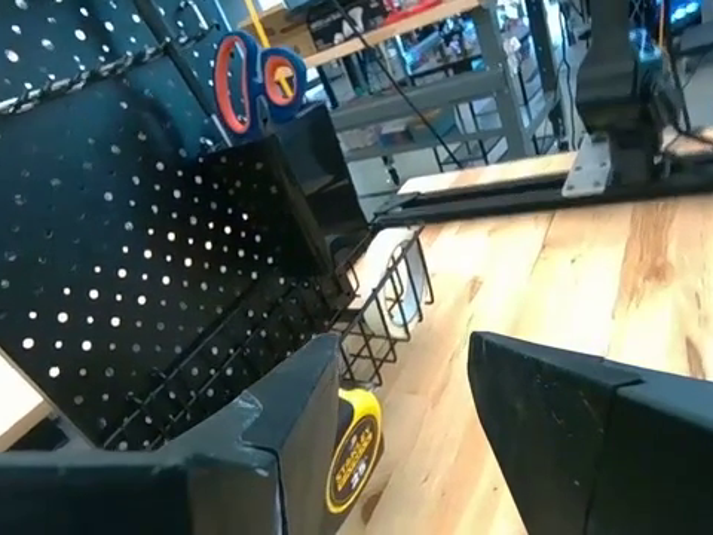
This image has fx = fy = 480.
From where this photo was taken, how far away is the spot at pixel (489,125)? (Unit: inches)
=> It's 87.1in away.
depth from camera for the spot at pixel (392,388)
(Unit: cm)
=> It's roughly 45.6cm from the lens.
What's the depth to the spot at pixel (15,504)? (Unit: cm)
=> 3.6cm.
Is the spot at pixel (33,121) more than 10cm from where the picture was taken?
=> yes
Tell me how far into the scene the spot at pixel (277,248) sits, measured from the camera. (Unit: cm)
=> About 45.4cm.
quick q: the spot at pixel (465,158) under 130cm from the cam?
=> no
